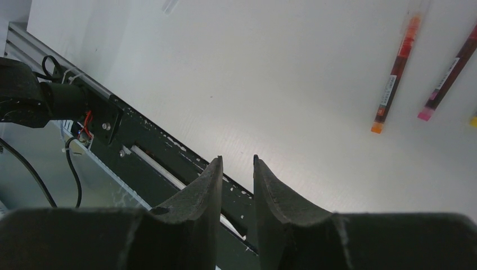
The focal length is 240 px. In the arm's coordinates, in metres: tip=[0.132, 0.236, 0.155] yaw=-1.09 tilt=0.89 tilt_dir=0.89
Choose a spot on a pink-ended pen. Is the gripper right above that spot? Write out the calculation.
Pink-ended pen: at (449, 73)
Spot straight below the gripper: (295, 137)
Offset right in the picture: about 0.139 m
Offset up in the picture: about 0.065 m
Picture right, in the arm's axes = (cos(yaw), sin(yaw)) = (cos(-1.09), sin(-1.09)) = (0.462, -0.887)
Picture up, in the arm's axes = (-sin(yaw), cos(yaw)) = (0.887, 0.462)
Move = offset right * picture right + offset up * picture up = 0.139 * (0.462, -0.887) + 0.065 * (0.887, 0.462) = (0.122, -0.093) m
Goal = tip + move = (0.132, 0.236) + (0.122, -0.093) = (0.254, 0.143) m
Length of the move = sqrt(0.122^2 + (-0.093)^2) = 0.153 m
Lined up (within 0.02 m)? 0.153 >= 0.02, so no
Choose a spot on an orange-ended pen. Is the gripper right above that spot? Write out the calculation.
Orange-ended pen: at (395, 76)
Spot straight below the gripper: (295, 137)
Offset right in the picture: about 0.098 m
Offset up in the picture: about 0.065 m
Picture right, in the arm's axes = (cos(yaw), sin(yaw)) = (cos(-1.09), sin(-1.09)) = (0.462, -0.887)
Picture up, in the arm's axes = (-sin(yaw), cos(yaw)) = (0.887, 0.462)
Move = offset right * picture right + offset up * picture up = 0.098 * (0.462, -0.887) + 0.065 * (0.887, 0.462) = (0.103, -0.057) m
Goal = tip + move = (0.132, 0.236) + (0.103, -0.057) = (0.235, 0.179) m
Length of the move = sqrt(0.103^2 + (-0.057)^2) = 0.118 m
Lined up (within 0.02 m)? 0.118 >= 0.02, so no
